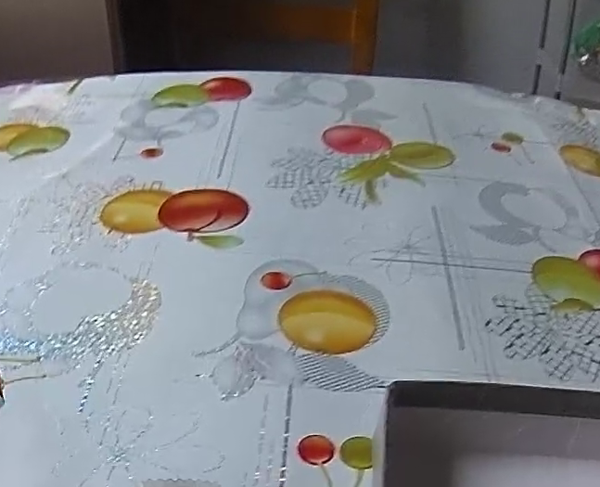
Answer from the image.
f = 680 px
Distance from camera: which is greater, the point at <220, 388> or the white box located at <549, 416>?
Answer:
the point at <220, 388>
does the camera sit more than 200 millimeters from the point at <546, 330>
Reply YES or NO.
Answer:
YES
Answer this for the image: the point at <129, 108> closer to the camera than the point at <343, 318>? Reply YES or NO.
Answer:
NO
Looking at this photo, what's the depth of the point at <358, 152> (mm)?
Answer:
550 millimeters
